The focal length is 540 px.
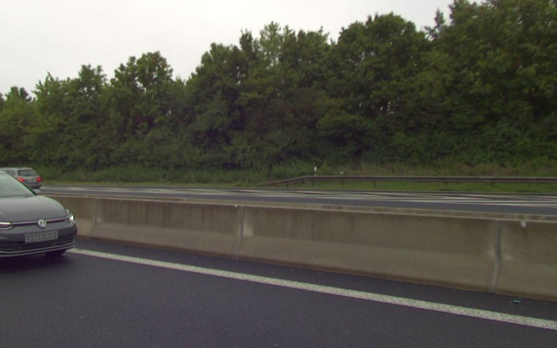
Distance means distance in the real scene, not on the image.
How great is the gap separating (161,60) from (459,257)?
1885 inches

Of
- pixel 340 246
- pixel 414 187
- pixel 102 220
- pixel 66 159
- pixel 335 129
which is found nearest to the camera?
pixel 340 246

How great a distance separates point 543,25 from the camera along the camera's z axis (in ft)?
120

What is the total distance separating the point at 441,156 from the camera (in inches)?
1492

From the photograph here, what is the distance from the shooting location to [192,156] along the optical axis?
45248 mm

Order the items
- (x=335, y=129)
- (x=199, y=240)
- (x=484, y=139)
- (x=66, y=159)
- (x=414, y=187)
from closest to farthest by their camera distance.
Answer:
(x=199, y=240) → (x=414, y=187) → (x=484, y=139) → (x=335, y=129) → (x=66, y=159)

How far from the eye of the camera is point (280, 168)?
41251mm

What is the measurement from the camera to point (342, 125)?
39.6m

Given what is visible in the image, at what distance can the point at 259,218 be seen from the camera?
8322 mm

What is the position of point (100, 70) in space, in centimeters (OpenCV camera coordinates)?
(-1909, -1084, 5548)

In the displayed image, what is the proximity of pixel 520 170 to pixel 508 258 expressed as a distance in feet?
101

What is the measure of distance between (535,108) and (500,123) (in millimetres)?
2535

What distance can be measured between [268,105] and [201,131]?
20.4ft

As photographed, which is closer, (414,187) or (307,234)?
(307,234)

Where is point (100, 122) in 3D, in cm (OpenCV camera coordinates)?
(-1827, -515, 5305)

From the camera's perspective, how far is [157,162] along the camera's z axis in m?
46.7

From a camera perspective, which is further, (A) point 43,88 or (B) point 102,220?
(A) point 43,88

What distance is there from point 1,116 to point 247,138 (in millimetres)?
29459

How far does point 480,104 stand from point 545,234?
33.0m

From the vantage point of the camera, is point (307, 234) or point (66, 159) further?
point (66, 159)

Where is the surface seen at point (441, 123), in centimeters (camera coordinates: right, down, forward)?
(1046, -327, 3799)

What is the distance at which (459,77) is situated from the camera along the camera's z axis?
3867 cm

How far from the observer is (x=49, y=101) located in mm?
54349
